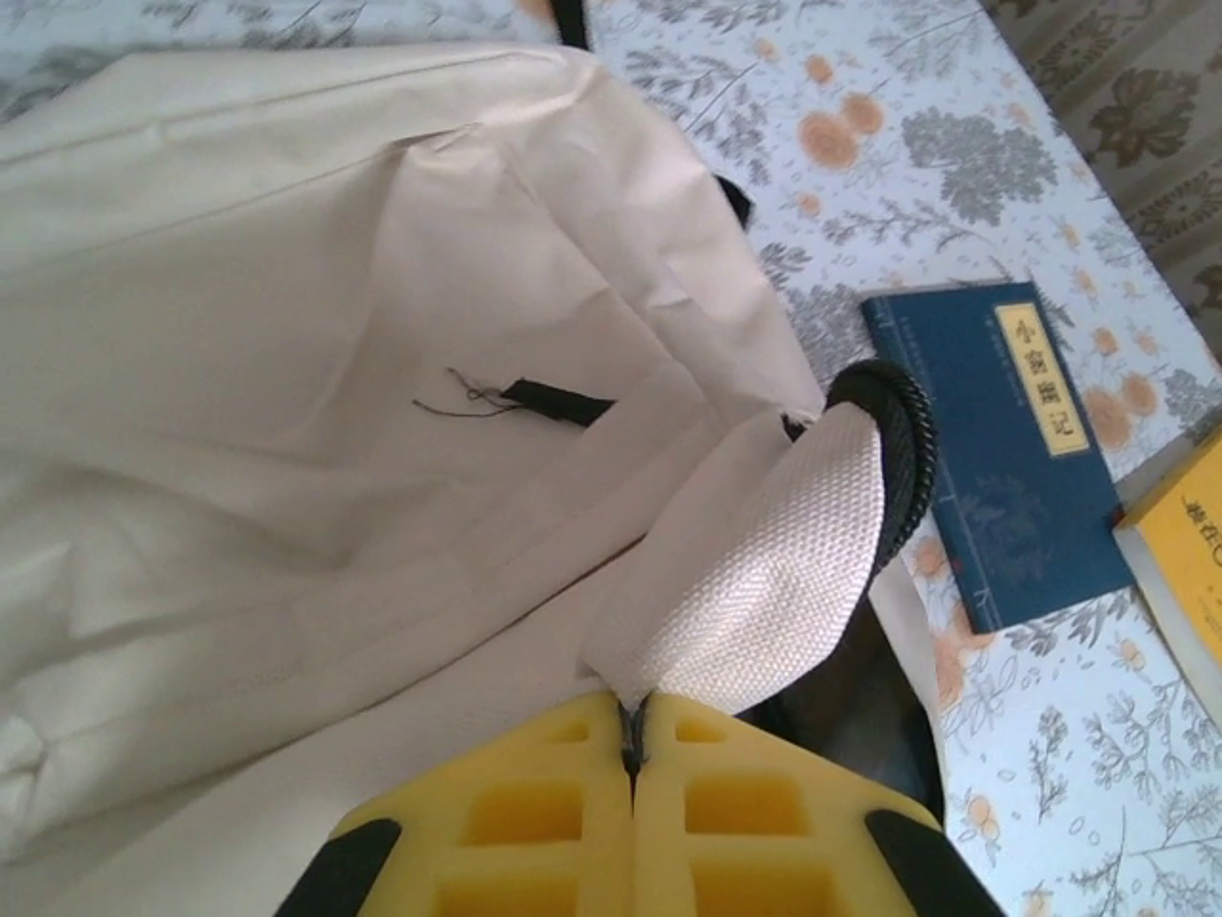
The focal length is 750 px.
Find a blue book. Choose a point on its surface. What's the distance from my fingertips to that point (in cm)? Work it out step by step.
Where the fingertips would meet: pixel (631, 732), depth ≈ 9.4 cm
Blue book: pixel (1024, 491), depth ≈ 39.6 cm
Ahead = object depth - fingertip depth = 39.6 - 9.4 = 30.2 cm
Right of the fingertips ≈ 21.6 cm
Down from the fingertips ≈ -1.7 cm
Distance = √(ahead² + right² + down²) = √(30.2² + 21.6² + (-1.7)²) = 37.2 cm
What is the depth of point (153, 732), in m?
0.234
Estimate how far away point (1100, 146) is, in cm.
56.1
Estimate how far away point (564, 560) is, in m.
0.273
